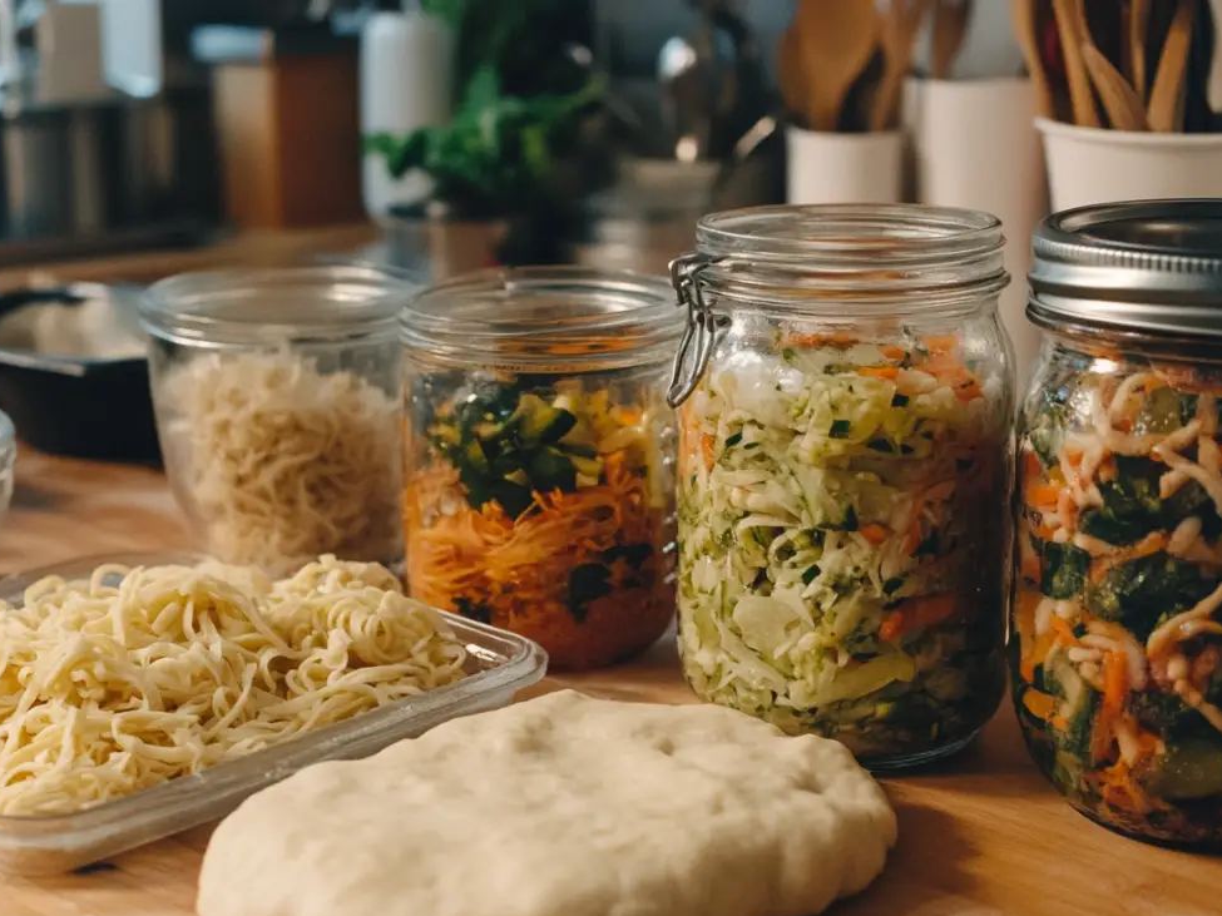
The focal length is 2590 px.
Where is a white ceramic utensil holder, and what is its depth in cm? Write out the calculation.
Pixel: (984, 173)
Edges: (954, 80), (1032, 371)
Size in the image = sqrt((1032 - 954)**2 + (371 - 80)**2) = 301 px
Real size ~ 13.1 cm
Distance = focal length * real size / size in the image = 2590 * 13.1 / 301 = 112.7 cm
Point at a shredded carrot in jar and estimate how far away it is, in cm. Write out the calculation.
Pixel: (550, 555)
Edges: (409, 540), (671, 570)
Size in the image = sqrt((671 - 409)**2 + (570 - 540)**2) = 264 px
Real size ~ 9.7 cm
Distance = focal length * real size / size in the image = 2590 * 9.7 / 264 = 95.2 cm
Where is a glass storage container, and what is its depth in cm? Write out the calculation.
Pixel: (845, 473)
Edges: (836, 206), (864, 761)
Size in the image = sqrt((864 - 836)**2 + (761 - 206)**2) = 556 px
Real size ~ 18.5 cm
Distance = focal length * real size / size in the image = 2590 * 18.5 / 556 = 86.2 cm
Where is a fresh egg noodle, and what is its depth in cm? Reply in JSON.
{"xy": [138, 679], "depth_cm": 86.0}
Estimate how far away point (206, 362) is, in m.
1.04
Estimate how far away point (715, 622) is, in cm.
88.4
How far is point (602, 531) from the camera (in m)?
0.95
